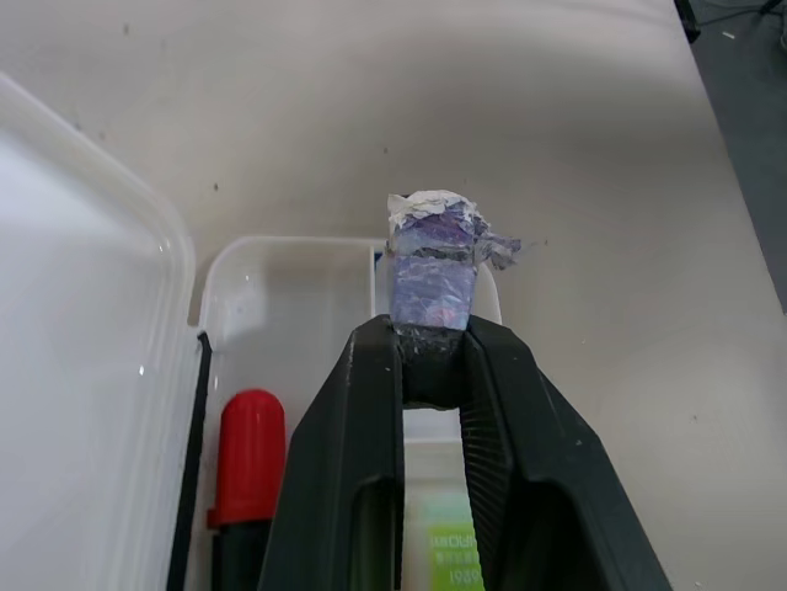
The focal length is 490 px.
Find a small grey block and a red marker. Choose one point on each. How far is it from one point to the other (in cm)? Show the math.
Small grey block: pixel (429, 276), depth ≈ 9.2 cm
Red marker: pixel (251, 451), depth ≈ 12.8 cm
Difference across the image ≈ 6.3 cm
Depth difference = 12.8 - 9.2 = 3.6 cm
Total distance = sqrt(difference across the image^2 + depth difference^2) = sqrt(6.3^2 + 3.6^2) = 7.3 cm
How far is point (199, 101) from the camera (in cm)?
19.4
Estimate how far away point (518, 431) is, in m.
0.064
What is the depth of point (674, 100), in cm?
21.7
